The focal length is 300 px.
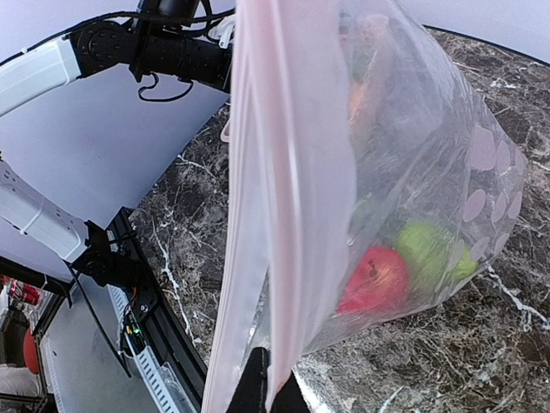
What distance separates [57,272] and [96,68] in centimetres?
60.9

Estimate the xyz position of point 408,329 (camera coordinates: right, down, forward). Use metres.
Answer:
(0.147, 0.134, 0.286)

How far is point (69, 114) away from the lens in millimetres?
486

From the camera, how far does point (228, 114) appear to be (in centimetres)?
62.2

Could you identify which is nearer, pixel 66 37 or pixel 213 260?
pixel 66 37

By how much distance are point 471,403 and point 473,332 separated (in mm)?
78

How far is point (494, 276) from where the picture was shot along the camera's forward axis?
10.27 inches

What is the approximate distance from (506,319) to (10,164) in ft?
2.777

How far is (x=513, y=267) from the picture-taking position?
252 mm

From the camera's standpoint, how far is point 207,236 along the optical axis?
490 mm

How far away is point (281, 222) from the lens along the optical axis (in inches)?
2.39

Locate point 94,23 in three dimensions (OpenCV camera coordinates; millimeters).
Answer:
(-194, -198, 238)

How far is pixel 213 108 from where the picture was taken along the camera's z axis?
686 millimetres

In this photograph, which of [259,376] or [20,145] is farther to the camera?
[20,145]

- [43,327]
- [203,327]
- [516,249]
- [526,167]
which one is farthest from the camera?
[43,327]

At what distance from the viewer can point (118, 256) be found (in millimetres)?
488

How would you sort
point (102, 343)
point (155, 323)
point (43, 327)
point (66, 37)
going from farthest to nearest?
1. point (43, 327)
2. point (102, 343)
3. point (155, 323)
4. point (66, 37)

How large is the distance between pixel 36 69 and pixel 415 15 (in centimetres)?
65.3

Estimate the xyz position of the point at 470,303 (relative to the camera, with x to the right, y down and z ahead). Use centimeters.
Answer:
(21.2, 10.4, 26.4)

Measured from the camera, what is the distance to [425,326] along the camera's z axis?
27.8 cm

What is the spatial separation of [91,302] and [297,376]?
521mm

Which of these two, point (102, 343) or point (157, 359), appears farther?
point (102, 343)

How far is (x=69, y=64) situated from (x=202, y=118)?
44.1cm
